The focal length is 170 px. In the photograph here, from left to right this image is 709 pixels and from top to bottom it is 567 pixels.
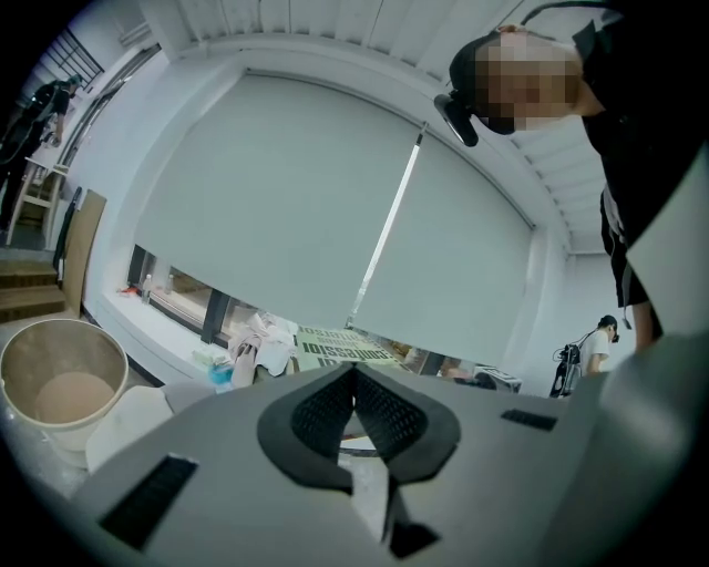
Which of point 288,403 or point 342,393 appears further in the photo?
point 342,393

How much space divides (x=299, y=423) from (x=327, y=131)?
1105mm

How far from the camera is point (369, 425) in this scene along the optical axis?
0.277 feet

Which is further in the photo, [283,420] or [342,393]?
[342,393]

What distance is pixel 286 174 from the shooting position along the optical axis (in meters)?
0.702

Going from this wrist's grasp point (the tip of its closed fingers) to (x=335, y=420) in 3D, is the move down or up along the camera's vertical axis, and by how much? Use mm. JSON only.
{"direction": "down", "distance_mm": 29}

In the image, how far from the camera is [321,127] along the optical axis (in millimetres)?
710

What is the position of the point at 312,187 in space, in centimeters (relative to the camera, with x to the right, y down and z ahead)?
(-19.7, -45.7, 73.1)

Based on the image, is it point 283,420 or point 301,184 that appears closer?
point 283,420

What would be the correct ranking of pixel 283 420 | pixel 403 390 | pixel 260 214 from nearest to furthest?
pixel 283 420 < pixel 403 390 < pixel 260 214

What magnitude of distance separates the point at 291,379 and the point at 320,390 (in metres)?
0.018

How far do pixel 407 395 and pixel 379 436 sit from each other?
4.0 centimetres

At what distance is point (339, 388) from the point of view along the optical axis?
0.289 ft

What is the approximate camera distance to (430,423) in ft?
0.152

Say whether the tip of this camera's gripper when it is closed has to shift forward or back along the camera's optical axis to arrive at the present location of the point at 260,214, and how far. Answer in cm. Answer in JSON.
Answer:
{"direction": "forward", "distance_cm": 58.6}

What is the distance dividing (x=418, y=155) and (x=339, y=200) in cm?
57.6

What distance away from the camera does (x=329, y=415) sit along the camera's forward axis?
7.8 cm

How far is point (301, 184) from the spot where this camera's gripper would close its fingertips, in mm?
847

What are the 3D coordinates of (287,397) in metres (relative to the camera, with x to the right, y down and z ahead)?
(-0.029, 0.051, 0.062)

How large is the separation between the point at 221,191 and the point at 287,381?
3.262 ft

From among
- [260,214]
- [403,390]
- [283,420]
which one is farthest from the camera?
[260,214]

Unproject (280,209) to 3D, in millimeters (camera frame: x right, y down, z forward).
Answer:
(-343, -341, 712)

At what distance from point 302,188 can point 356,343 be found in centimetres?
73.8

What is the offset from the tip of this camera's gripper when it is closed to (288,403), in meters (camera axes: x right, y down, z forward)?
(-0.035, -0.003, -0.052)

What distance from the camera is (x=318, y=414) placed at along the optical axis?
0.070 metres

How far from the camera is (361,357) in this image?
11.42 inches

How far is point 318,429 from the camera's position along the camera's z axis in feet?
0.225
